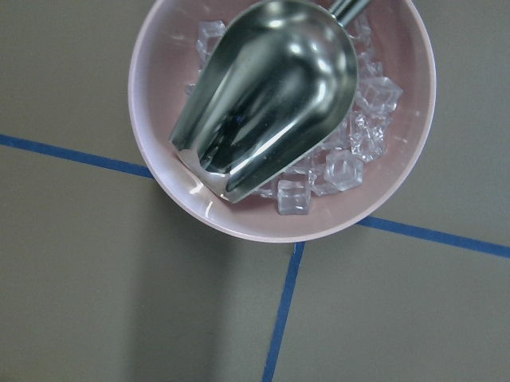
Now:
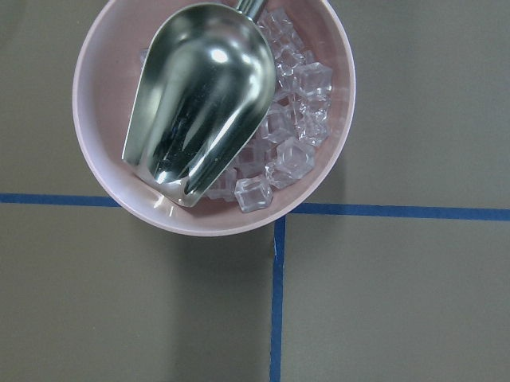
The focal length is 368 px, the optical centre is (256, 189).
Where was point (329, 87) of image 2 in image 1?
[393, 106]
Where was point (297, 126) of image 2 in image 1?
[351, 138]
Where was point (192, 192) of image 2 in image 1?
[235, 187]
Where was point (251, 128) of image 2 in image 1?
[314, 140]
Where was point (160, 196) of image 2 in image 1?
[199, 184]
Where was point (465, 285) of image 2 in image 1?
[464, 311]
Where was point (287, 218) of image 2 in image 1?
hidden
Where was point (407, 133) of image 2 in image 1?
[447, 160]
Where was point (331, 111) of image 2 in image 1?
[389, 131]
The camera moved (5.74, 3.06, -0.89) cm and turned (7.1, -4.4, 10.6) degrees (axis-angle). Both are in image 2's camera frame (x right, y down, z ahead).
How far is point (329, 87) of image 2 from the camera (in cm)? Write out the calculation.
Match in image 1: (393, 106)
Lens distortion: small
Corrected for the turn = (393, 106) rotated by (-7.1, 4.4, -10.6) degrees = (408, 125)
Shift in x = 408 − 329 = 79 px
Pixels from centre = 408 − 256 = 152 px
Depth = (focal length × move right − pixels from centre × move ahead) / shift = (368 × 5.74 − 152 × (-0.89)) / 79 = (2112.32 − (-135.28)) / 79 = 2247.6 / 79 = 28.5 cm
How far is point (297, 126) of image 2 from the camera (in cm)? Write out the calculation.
Match in image 1: (351, 138)
Lens distortion: small
Corrected for the turn = (351, 138) rotated by (-7.1, 4.4, -10.6) degrees = (373, 164)
Shift in x = 373 − 297 = 76 px
Pixels from centre = 373 − 256 = 117 px
Depth = (focal length × move right − pixels from centre × move ahead) / shift = (368 × 5.74 − 117 × (-0.89)) / 76 = (2112.32 − (-104.13)) / 76 = 2216.45 / 76 = 29.2 cm
